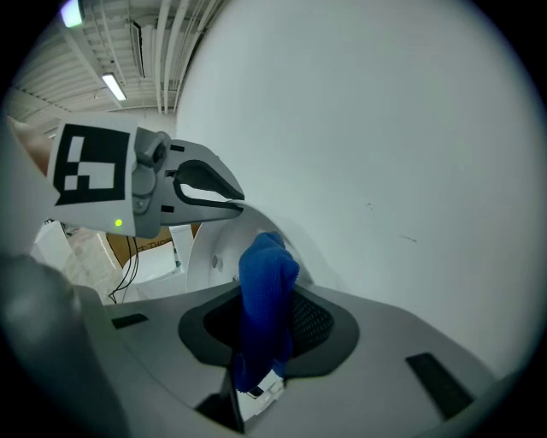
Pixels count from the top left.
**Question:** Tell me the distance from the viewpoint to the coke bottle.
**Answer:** The camera can't see the coke bottle from here.

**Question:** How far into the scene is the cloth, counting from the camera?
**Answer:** 8 cm or so.

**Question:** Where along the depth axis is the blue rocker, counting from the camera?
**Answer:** I'd need a view that shows the blue rocker, and this one doesn't.

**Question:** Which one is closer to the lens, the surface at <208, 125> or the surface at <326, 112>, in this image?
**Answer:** The surface at <326, 112> is closest.

